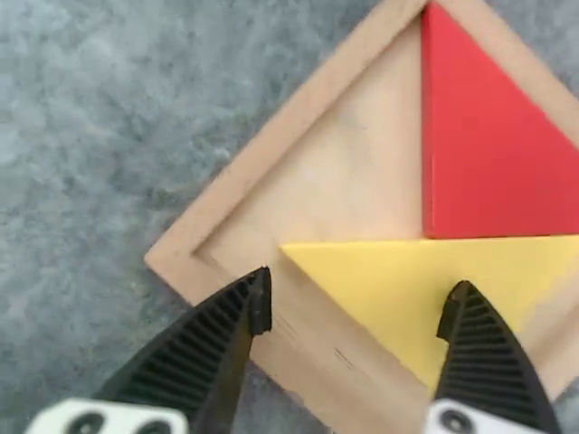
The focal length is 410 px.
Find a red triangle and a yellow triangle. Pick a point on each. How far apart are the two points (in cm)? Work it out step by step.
Red triangle: pixel (488, 154), depth ≈ 12.6 cm
Yellow triangle: pixel (398, 289), depth ≈ 12.8 cm
Difference across the image ≈ 5.0 cm
Depth difference = 12.8 − 12.6 = 0.2 cm
Distance = √(difference across the image² + depth difference²) = √(5.0² + 0.2²) = 5.0 cm
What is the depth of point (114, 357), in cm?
12.8
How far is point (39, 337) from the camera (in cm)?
12.8
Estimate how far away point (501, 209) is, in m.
0.127
